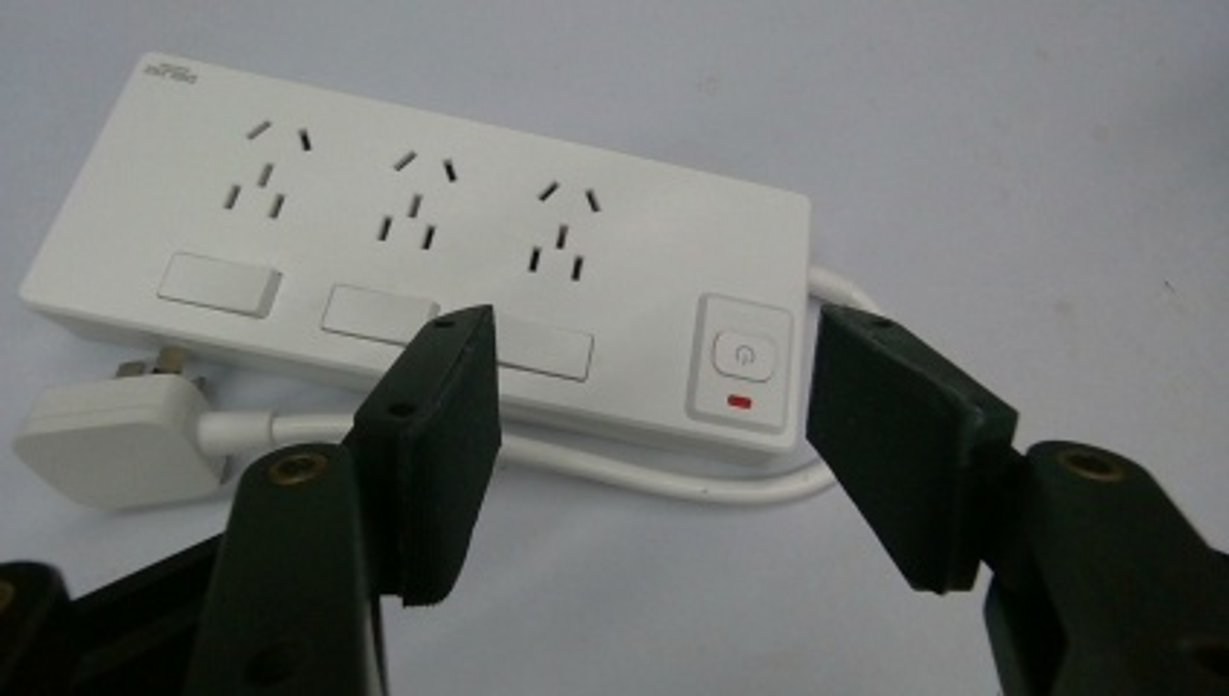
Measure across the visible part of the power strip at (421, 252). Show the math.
Actual size ≈ 21.0 cm
Edges: (74, 186), (800, 325)
Size in the image = √((800 - 74)² + (325 - 186)²) = 739 px
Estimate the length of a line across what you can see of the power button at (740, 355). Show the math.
Actual size ≈ 1.8 cm
Edges: (713, 350), (775, 362)
Size in the image = √((775 - 713)² + (362 - 350)²) = 63 px
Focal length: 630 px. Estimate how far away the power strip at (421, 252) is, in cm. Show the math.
Distance = focal length × actual size / size in the image = 630 × 21.0 / 739 = 17.9 cm
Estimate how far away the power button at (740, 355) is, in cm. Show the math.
Distance = focal length × actual size / size in the image = 630 × 1.8 / 63 = 18.0 cm
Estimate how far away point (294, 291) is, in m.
0.17
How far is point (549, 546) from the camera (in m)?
0.18
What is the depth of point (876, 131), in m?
0.24
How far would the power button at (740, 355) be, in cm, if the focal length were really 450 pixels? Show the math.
Distance = focal length × actual size / size in the image = 450 × 1.8 / 63 = 12.9 cm
